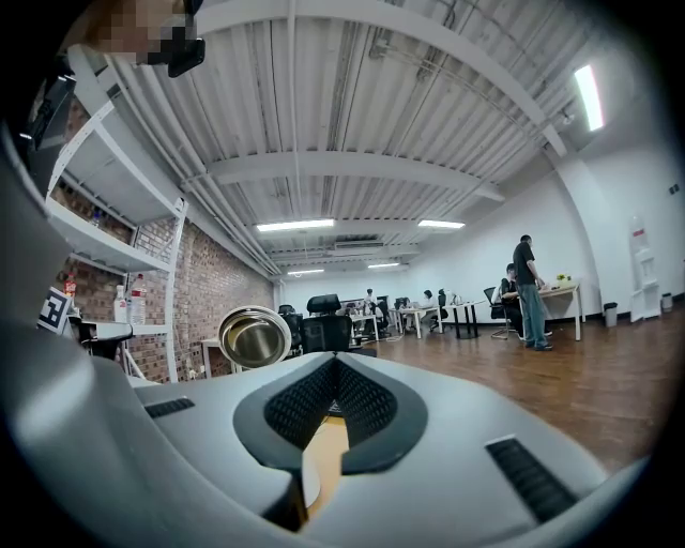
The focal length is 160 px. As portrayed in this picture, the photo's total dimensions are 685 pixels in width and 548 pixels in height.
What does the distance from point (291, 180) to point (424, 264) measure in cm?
428.9

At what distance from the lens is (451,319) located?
3.981 metres

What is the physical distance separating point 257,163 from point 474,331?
15.173ft

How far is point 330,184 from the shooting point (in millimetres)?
2339

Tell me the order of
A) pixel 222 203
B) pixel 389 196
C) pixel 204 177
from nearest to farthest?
pixel 204 177 → pixel 222 203 → pixel 389 196

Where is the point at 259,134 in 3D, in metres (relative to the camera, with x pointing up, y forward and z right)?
(1.513, 1.344, -0.876)

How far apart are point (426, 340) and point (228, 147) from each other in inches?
190.56

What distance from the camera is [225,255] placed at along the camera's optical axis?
265.3 cm

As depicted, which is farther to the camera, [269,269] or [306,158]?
[269,269]

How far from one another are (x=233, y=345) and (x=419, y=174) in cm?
256.6

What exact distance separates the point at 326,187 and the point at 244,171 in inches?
49.79

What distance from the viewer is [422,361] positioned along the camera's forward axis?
2.237m

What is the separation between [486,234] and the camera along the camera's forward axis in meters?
2.884

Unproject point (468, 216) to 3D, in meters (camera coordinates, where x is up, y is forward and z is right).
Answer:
(1.355, 3.219, 3.121)

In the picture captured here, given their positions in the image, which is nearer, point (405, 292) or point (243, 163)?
point (243, 163)

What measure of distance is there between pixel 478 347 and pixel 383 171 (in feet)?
10.203

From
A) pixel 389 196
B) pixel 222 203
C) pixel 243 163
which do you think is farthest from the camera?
pixel 389 196

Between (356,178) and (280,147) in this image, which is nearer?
(280,147)

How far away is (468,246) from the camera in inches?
133.65

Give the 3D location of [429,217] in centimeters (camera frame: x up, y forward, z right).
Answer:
(134.9, 358.7, 221.9)

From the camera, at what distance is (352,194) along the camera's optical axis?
2.619 metres

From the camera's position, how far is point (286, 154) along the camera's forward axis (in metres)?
1.635

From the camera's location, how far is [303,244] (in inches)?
169.66
